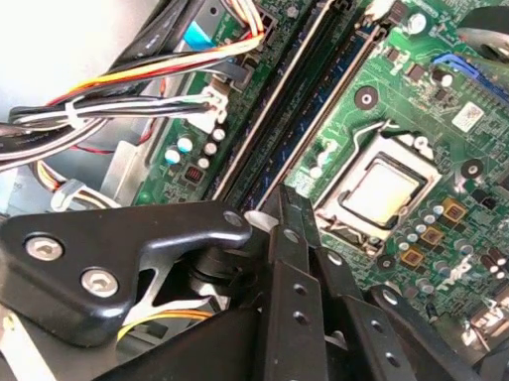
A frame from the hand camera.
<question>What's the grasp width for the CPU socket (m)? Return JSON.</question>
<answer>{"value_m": 0.066}</answer>
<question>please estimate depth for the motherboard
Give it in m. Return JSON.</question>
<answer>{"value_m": 0.209}</answer>
